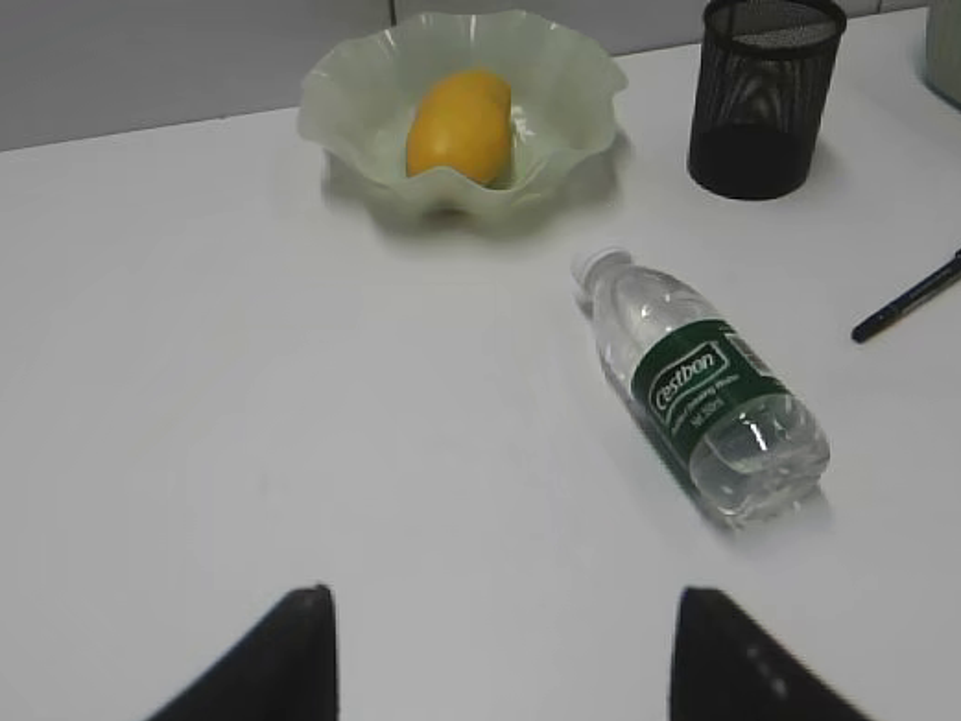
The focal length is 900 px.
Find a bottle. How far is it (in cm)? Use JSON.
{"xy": [749, 447], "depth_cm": 39.5}
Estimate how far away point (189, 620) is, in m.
0.40
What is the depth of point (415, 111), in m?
0.66
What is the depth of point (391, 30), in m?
0.64
